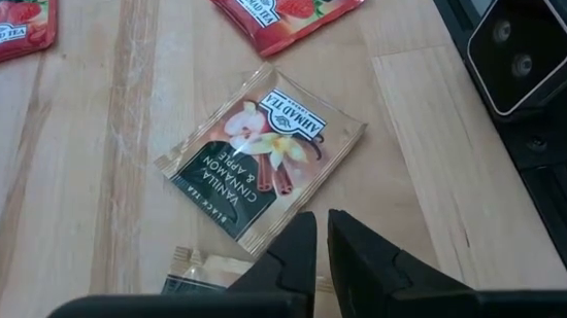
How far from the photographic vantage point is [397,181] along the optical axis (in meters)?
0.138

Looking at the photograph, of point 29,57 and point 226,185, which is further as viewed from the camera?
point 29,57

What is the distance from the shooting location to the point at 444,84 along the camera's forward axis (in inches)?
6.14

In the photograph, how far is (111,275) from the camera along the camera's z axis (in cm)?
13.3

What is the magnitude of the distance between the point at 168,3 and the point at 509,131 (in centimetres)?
19.6

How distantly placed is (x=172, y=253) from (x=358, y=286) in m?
0.087

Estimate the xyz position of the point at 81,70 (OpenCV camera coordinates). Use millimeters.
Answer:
(-113, -50, 186)

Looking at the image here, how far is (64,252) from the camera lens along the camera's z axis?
0.459 ft

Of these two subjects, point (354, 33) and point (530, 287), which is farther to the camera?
point (354, 33)

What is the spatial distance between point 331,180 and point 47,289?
123mm

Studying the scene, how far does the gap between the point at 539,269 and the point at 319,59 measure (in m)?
0.129

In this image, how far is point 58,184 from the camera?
0.155 meters

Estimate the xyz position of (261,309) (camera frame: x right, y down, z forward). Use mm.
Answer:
(-2, 16, 35)

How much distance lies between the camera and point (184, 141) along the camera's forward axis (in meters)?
0.154

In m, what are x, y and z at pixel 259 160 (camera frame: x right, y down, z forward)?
(-0.010, 0.000, 0.144)

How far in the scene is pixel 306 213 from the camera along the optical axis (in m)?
0.103

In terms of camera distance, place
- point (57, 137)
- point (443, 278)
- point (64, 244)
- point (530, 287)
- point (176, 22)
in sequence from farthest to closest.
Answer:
point (176, 22) → point (57, 137) → point (64, 244) → point (530, 287) → point (443, 278)

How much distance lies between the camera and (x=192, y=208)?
0.142 meters

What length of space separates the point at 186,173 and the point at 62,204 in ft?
0.194

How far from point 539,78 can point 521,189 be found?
0.143ft

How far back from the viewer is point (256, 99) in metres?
0.160

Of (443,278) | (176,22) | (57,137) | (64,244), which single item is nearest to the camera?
(443,278)

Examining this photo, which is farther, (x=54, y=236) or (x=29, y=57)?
(x=29, y=57)
